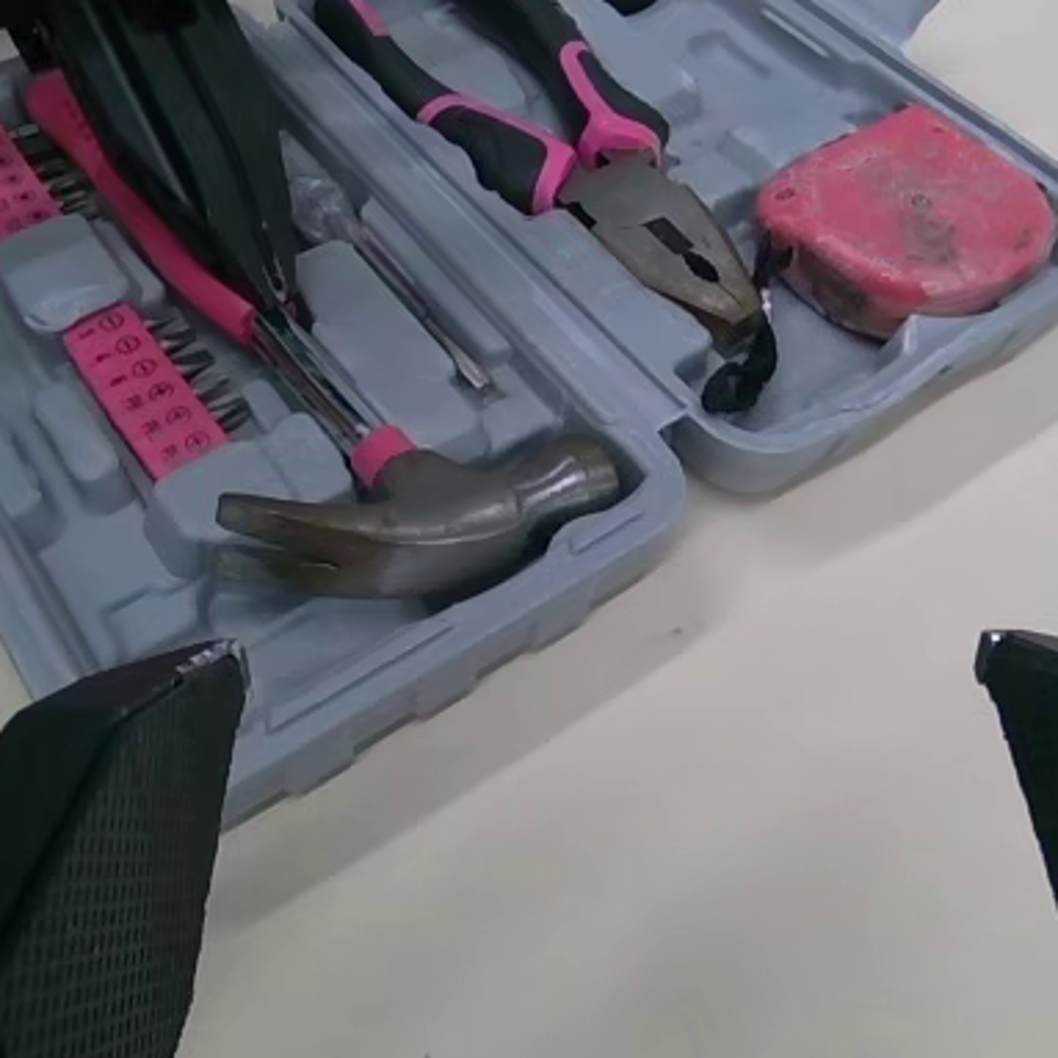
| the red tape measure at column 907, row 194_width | 2.4 inches. |
